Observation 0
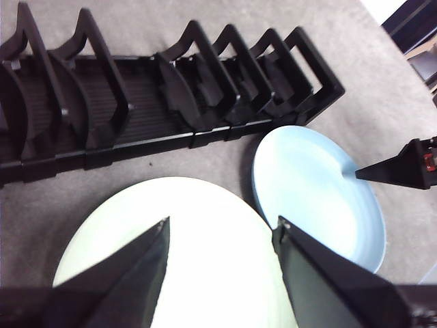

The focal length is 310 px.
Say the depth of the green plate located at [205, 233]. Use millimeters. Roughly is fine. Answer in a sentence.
The camera is separated from the green plate located at [205, 233] by 300 mm.

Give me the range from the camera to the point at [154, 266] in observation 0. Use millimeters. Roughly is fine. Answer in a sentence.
Measured from the camera, the point at [154, 266] in observation 0 is 108 mm away.

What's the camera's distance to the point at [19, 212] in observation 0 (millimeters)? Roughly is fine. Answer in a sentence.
From the lens, the point at [19, 212] in observation 0 is about 237 mm away.

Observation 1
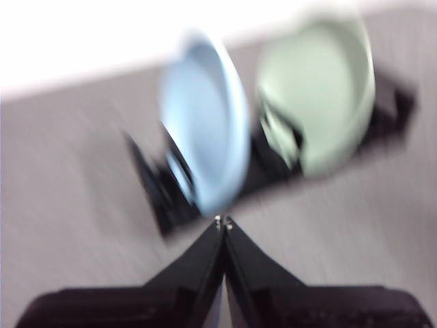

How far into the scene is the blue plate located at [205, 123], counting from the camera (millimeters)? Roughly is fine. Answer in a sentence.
The distance between the lens and the blue plate located at [205, 123] is 417 mm.

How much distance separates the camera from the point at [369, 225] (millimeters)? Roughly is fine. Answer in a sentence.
The point at [369, 225] lies at roughly 393 mm from the camera.

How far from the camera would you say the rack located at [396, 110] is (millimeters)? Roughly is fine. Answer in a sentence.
The rack located at [396, 110] sits 453 mm from the camera.

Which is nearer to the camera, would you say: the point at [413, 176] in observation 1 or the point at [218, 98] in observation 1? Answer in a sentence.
Comparing the point at [413, 176] in observation 1 with the point at [218, 98] in observation 1, the nearer to the camera is the point at [218, 98] in observation 1.

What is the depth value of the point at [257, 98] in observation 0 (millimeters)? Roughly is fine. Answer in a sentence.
Looking through the camera, the point at [257, 98] in observation 0 is about 348 mm away.

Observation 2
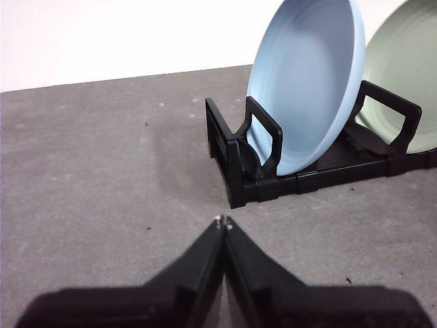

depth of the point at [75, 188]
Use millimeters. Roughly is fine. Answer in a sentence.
From the viewpoint of this photo, the point at [75, 188] is 363 mm away.

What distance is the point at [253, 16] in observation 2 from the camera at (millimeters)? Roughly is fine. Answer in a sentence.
The z-distance from the camera to the point at [253, 16] in observation 2 is 729 mm.

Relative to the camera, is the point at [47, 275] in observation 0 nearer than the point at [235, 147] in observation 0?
Yes.

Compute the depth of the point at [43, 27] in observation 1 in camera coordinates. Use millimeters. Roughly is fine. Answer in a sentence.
The camera depth at the point at [43, 27] in observation 1 is 651 mm.

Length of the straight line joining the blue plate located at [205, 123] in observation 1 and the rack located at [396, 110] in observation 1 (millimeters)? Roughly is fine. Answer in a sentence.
The distance from the blue plate located at [205, 123] in observation 1 to the rack located at [396, 110] in observation 1 is 278 mm.

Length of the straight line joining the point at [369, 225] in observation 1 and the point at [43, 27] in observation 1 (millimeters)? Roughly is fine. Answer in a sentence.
The distance from the point at [369, 225] in observation 1 to the point at [43, 27] in observation 1 is 716 mm.

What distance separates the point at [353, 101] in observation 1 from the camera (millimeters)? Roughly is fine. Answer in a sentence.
Along the camera's viewing axis, the point at [353, 101] in observation 1 is 388 mm out.

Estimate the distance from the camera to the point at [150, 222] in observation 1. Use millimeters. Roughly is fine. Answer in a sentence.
The camera is separated from the point at [150, 222] in observation 1 by 421 mm.

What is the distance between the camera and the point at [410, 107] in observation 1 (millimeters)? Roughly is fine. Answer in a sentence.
The point at [410, 107] in observation 1 lies at roughly 446 mm from the camera.

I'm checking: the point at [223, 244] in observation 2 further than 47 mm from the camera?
Yes.

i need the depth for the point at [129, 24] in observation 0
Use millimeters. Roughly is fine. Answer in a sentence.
Relative to the camera, the point at [129, 24] in observation 0 sits at a depth of 395 mm.

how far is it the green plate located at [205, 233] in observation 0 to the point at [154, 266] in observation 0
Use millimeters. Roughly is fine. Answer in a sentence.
From the green plate located at [205, 233] in observation 0 to the point at [154, 266] in observation 0 it is 195 mm.

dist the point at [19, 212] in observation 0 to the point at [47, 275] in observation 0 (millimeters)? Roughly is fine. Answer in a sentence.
The segment joining the point at [19, 212] in observation 0 and the point at [47, 275] in observation 0 has a length of 52 mm.

